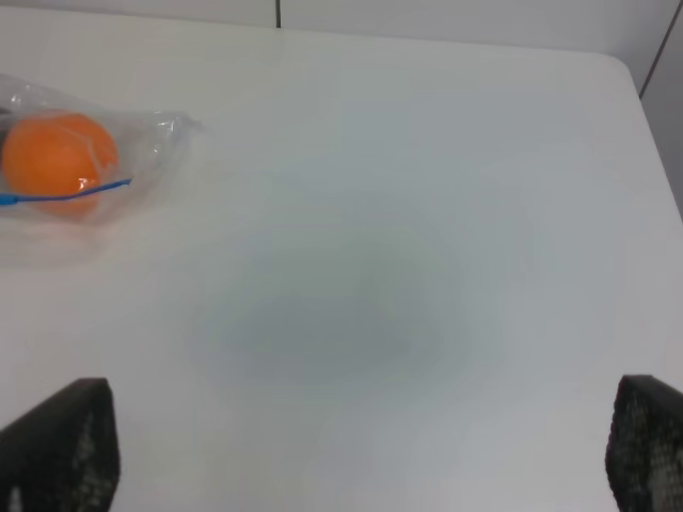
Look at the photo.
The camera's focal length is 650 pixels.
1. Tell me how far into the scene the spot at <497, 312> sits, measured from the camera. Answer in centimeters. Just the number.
45.6
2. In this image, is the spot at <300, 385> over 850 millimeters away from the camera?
No.
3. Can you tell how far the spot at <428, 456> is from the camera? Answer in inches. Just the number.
15.2
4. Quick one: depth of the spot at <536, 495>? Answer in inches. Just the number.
14.7
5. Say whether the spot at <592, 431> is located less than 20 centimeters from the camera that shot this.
No.
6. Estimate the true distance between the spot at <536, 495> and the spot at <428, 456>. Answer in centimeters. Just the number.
6.4
